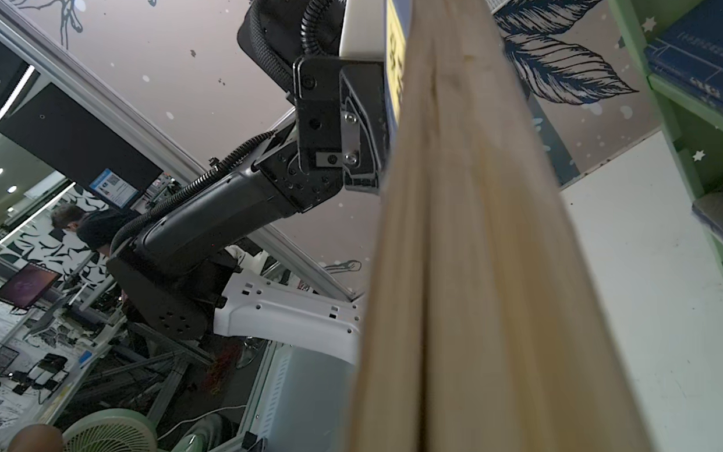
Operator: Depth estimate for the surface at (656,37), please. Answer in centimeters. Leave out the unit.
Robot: 23.4
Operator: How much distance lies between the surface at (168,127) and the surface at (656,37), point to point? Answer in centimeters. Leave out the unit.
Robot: 73.5
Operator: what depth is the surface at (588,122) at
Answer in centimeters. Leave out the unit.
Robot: 62.8
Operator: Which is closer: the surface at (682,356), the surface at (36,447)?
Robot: surface at (682,356)
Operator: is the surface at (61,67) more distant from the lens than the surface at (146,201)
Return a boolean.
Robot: False
